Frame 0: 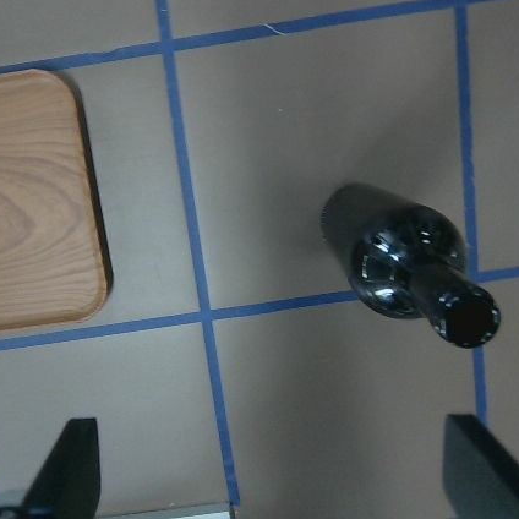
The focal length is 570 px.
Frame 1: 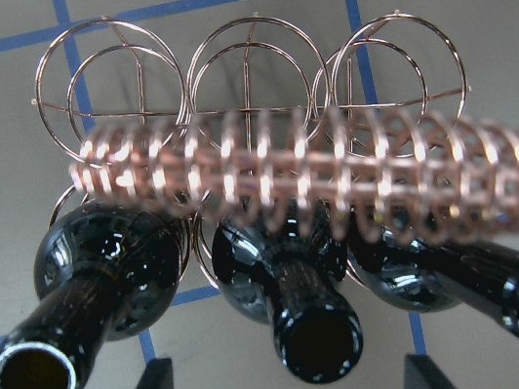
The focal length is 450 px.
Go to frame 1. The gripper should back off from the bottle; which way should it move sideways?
Right.
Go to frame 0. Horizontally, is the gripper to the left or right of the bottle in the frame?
Left.
